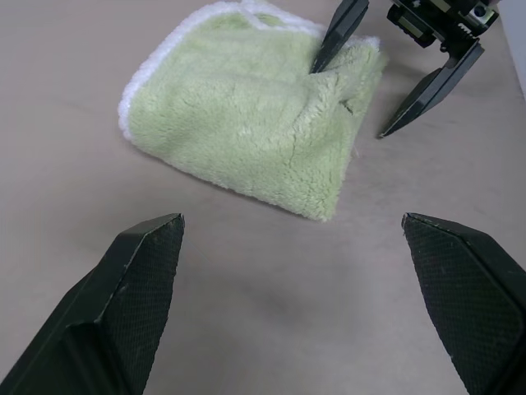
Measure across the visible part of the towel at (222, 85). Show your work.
Actual span ≈ 12.7 cm
Edges: (146, 59), (356, 133)
Span in the image = √((356 - 146)² + (133 - 59)²) = 223 px
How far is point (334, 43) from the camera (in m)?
0.191
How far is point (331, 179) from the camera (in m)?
0.164
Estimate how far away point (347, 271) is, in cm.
15.0
